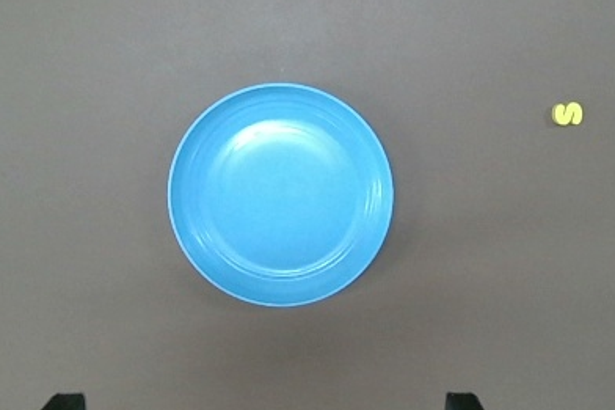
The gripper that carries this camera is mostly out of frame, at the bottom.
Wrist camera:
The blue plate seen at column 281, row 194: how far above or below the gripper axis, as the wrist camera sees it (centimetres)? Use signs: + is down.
-1.3
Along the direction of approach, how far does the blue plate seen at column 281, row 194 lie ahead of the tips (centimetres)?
38.8
